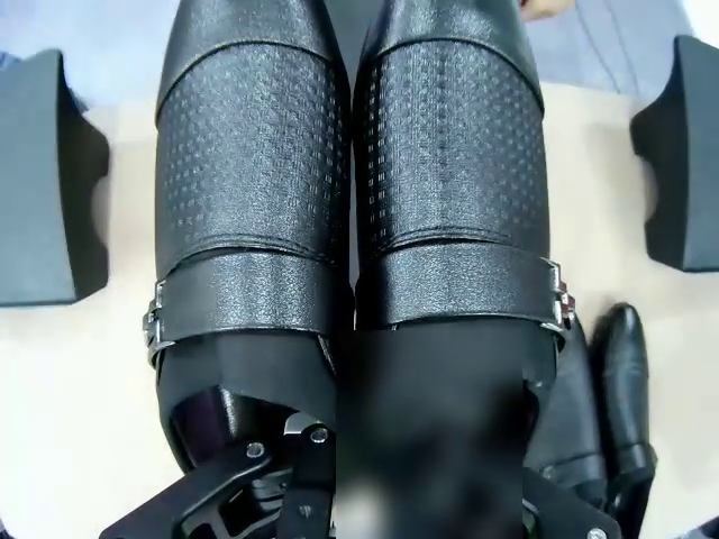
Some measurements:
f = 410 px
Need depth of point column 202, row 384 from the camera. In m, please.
Somewhere near 0.102 metres.
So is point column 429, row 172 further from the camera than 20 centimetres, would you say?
Nope.
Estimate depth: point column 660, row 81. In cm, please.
It's about 118.1 centimetres away.
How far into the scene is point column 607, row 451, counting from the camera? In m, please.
Maybe 0.299 metres.
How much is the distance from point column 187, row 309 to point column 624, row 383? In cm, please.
38.7 centimetres or so.
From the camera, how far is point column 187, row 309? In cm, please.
It's 10.6 centimetres away.
